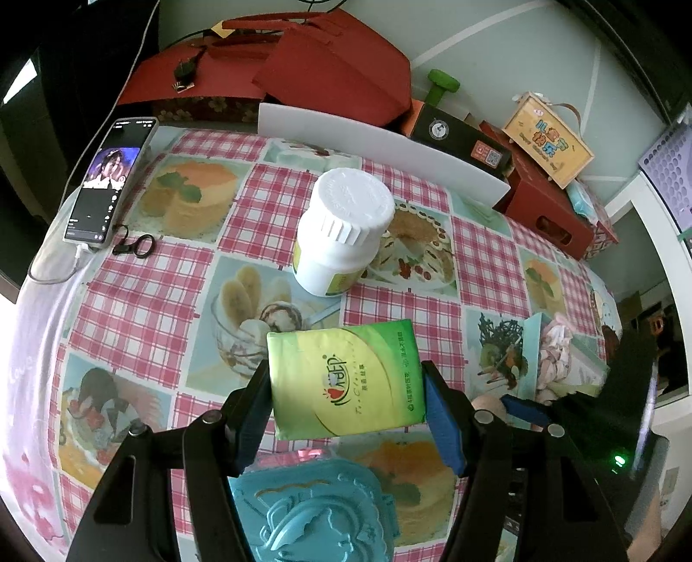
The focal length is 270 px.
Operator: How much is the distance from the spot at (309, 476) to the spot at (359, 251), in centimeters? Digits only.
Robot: 12.5
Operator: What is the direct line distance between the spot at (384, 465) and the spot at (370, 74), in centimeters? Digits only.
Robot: 43.3
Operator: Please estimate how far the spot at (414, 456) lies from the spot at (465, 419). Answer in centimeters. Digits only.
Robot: 14.4
